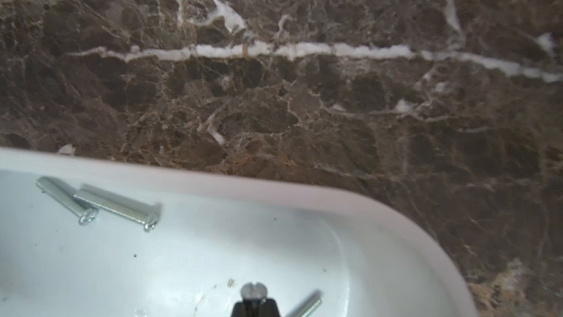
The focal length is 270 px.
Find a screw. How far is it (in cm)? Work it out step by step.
Pixel: (148, 220)
Edge pixels: (80, 190), (155, 225)
Size in the image = √((155 - 80)² + (225 - 190)²) = 83 px
True size ≈ 4.3 cm
Depth = focal length × true size / size in the image = 270 × 4.3 / 83 = 14.0 cm
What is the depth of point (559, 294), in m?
0.137
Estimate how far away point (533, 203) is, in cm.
13.5
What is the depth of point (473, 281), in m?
0.139
